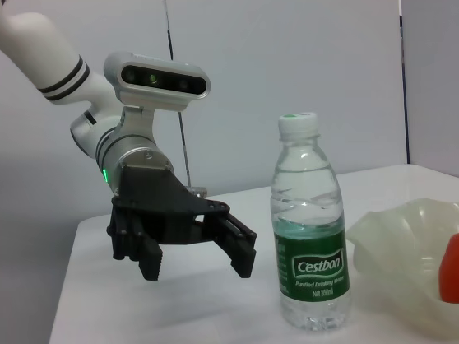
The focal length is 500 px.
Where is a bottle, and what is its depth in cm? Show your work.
Location: (312, 230)
Edge pixels: (272, 225), (344, 219)
Span in pixels = √((344 − 272)² + (225 − 219)²) = 72 px
Physical span ≈ 5.8 cm
Distance = focal length × physical span / span in pixels = 500 × 5.8 / 72 = 40.3 cm
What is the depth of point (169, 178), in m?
0.416
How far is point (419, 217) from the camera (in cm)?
51.9
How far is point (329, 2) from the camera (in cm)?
86.6
